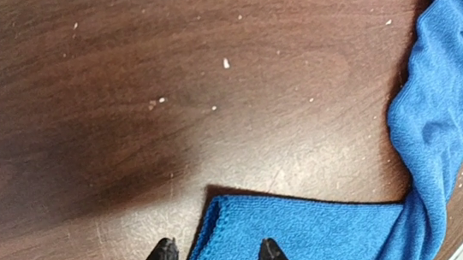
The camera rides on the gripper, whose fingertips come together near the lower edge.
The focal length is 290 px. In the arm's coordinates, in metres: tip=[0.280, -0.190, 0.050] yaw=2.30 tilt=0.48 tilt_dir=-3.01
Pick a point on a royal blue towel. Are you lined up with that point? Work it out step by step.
Royal blue towel: pixel (352, 251)
Spot straight below the gripper: (191, 209)
Gap right in the image ≈ 0.108 m
Gap up in the image ≈ -0.048 m
Image right, in the arm's axes = (cos(yaw), sin(yaw)) = (cos(2.30), sin(2.30)) = (-0.666, 0.746)
Image up, in the arm's axes = (-sin(yaw), cos(yaw)) = (-0.746, -0.666)
Move = gap right × image right + gap up × image up = 0.108 × (-0.666, 0.746) + (-0.048) × (-0.746, -0.666) = (-0.036, 0.113) m
Target = tip + move = (0.280, -0.190) + (-0.036, 0.113) = (0.244, -0.077) m
Distance to move = √((-0.036)² + 0.113²) = 0.119 m
Lined up (within 0.02 m)? 0.119 ≥ 0.02, so no
